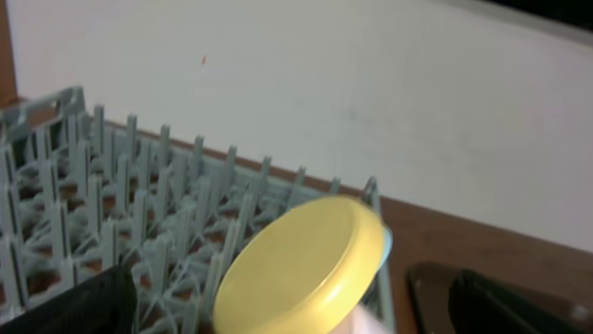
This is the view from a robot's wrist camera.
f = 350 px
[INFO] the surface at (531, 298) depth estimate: 51.5 cm
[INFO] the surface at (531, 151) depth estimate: 62.4 cm
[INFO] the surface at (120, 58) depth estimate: 60.9 cm
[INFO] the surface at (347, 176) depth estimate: 67.7 cm
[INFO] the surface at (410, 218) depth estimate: 64.2 cm
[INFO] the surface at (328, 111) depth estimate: 62.2 cm
